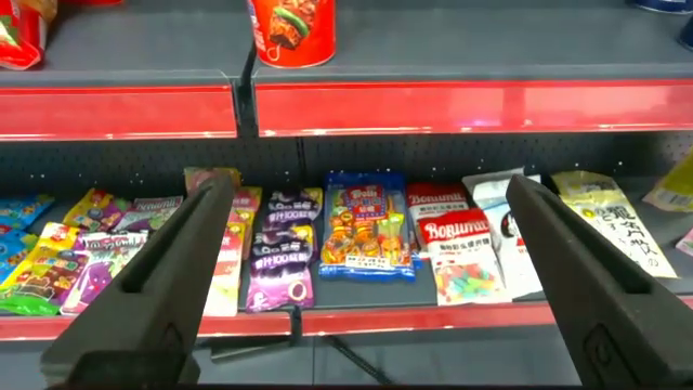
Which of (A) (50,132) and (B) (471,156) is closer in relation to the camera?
(A) (50,132)

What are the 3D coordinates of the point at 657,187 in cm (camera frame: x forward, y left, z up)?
(69.3, -61.0, 2.5)

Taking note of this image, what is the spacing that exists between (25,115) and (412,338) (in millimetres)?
881

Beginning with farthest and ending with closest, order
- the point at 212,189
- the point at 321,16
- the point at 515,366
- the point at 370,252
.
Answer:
the point at 515,366 → the point at 370,252 → the point at 321,16 → the point at 212,189

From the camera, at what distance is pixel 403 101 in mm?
270

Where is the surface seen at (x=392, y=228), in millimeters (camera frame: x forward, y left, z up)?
(636, -80, -49)

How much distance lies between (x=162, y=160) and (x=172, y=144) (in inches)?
1.79

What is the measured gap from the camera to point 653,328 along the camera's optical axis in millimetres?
69

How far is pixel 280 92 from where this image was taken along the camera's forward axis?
26.6 cm

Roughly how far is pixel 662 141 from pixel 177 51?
2.949 ft

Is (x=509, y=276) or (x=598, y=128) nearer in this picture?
(x=598, y=128)

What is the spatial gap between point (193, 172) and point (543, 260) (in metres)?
0.715

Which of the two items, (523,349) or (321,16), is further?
(523,349)

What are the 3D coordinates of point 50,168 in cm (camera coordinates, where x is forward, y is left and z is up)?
(70.9, 60.3, 6.6)

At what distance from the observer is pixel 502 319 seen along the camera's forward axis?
1.940 feet

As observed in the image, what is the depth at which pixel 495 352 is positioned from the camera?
0.913 meters

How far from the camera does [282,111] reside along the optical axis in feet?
0.888

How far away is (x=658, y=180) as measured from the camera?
0.751 metres

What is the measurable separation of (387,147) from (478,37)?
380 mm

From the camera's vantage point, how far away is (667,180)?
2.211ft

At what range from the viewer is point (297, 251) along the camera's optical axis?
24.51 inches

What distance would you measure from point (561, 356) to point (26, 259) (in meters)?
1.217

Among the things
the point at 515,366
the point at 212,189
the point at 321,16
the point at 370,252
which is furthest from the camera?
the point at 515,366
